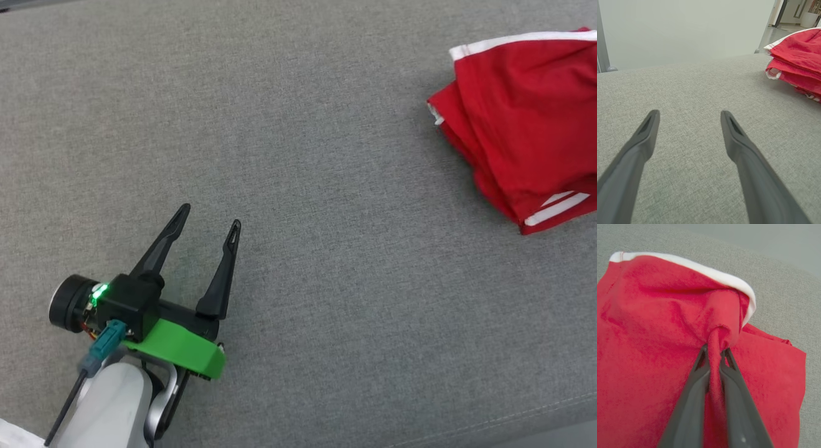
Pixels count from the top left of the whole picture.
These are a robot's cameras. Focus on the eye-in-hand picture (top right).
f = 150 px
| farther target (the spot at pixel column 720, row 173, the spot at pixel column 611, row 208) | the spot at pixel column 720, row 173 |
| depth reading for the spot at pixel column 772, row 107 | 0.258 m |
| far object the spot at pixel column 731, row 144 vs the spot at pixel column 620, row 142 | the spot at pixel column 620, row 142 |
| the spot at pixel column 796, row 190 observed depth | 0.157 m |
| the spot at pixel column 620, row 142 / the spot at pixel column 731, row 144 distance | 0.120 m |
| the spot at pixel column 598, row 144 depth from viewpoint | 0.139 m |
